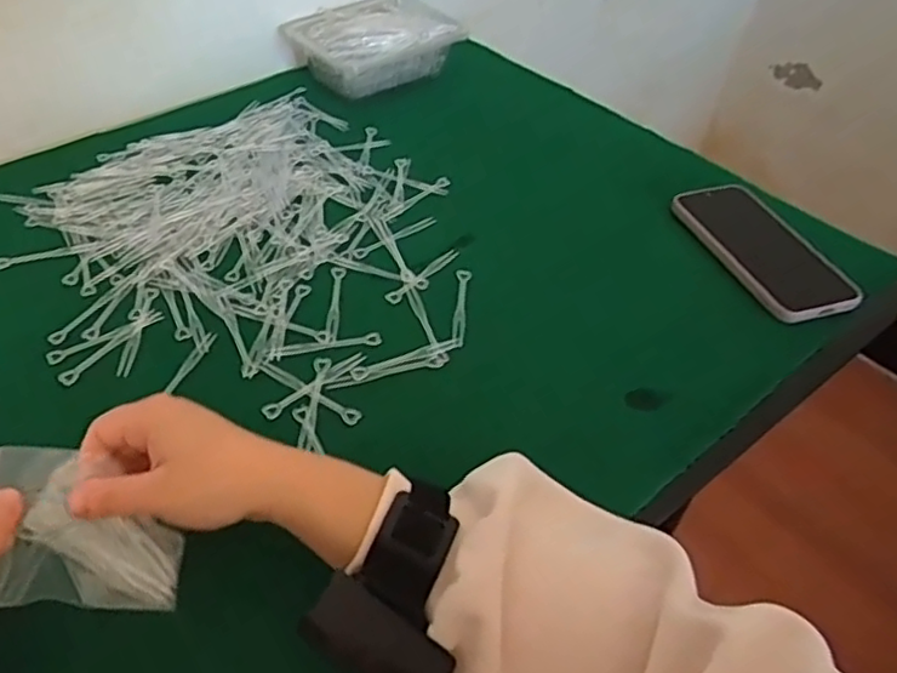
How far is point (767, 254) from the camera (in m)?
0.627
